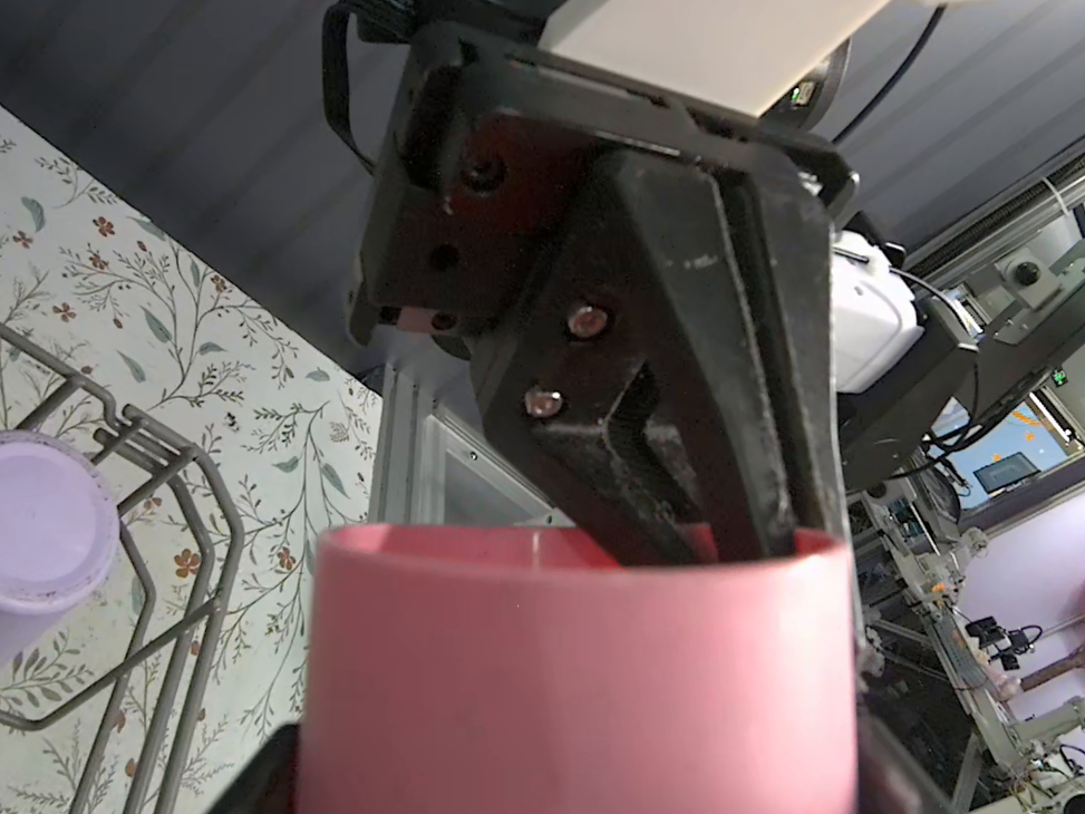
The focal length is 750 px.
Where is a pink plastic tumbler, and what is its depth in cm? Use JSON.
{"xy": [574, 756], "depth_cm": 6.7}
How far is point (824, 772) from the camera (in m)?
0.077
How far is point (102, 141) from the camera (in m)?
0.619
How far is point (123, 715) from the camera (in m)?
0.404
